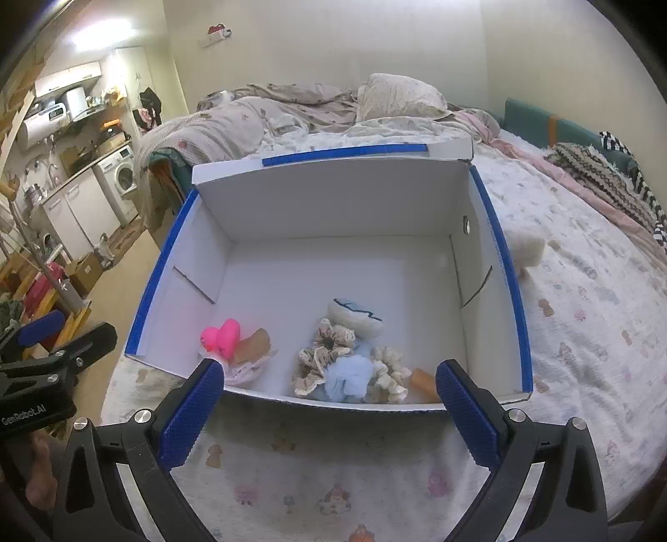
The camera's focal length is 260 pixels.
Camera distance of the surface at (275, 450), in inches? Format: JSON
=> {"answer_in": 8.4}
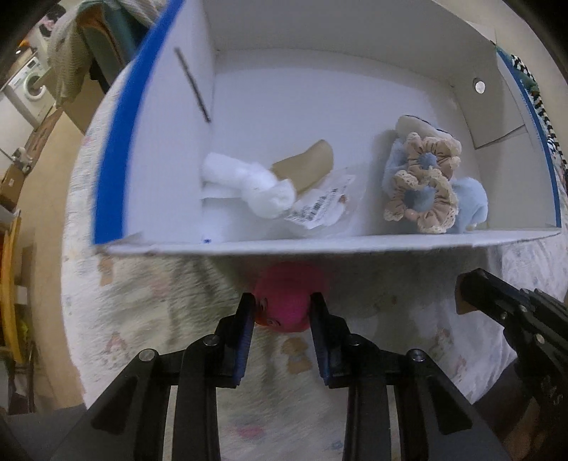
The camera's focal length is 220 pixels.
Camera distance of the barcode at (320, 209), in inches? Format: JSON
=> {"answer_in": 5.4}
